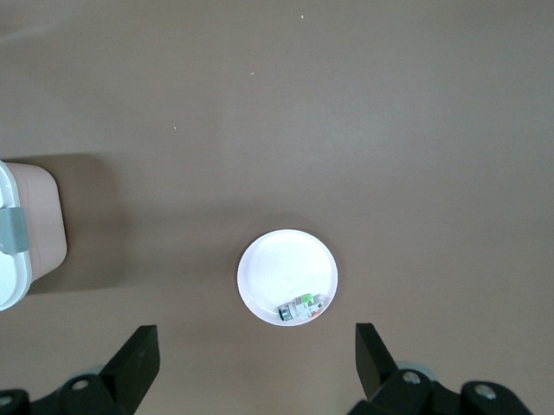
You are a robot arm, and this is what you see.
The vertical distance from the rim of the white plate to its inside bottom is 1.1 centimeters.
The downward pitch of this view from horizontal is 83 deg.
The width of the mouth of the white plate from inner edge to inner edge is 17.0 centimeters.
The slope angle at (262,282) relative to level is 2 deg.
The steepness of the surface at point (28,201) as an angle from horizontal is 77 deg.
